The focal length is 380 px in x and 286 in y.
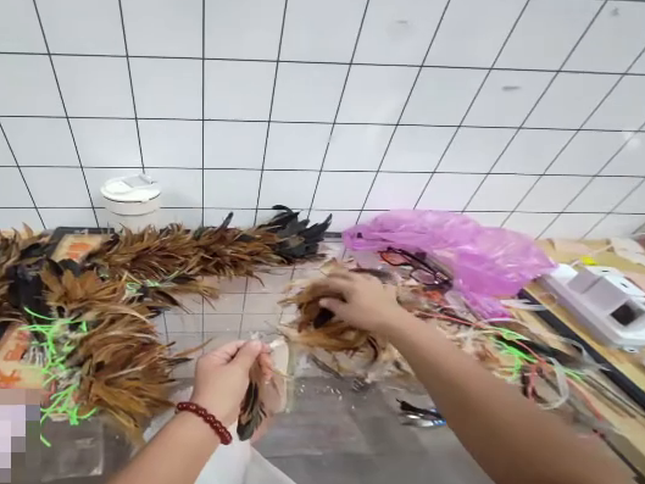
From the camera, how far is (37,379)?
36.7 centimetres

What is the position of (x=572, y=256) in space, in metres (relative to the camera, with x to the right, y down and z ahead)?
(0.483, 0.048, 0.932)

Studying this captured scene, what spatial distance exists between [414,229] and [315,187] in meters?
0.190

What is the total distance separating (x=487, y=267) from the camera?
637 millimetres

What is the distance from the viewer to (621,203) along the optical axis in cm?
93.2

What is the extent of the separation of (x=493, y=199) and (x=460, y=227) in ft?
0.508

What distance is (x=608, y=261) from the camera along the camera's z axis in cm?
93.0

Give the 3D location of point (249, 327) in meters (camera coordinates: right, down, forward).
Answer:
(-0.205, 0.316, 1.036)

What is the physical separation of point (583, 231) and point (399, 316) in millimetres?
723

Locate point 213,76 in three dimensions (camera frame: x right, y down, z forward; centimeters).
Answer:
(-15.3, -30.0, 53.6)

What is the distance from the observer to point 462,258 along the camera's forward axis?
659mm

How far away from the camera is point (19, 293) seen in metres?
0.422

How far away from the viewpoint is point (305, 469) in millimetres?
1254

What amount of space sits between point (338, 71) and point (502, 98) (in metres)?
0.255

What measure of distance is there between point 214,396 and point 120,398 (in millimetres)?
89

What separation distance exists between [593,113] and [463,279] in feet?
1.295

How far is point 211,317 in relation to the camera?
97.5cm

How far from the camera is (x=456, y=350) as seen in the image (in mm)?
382
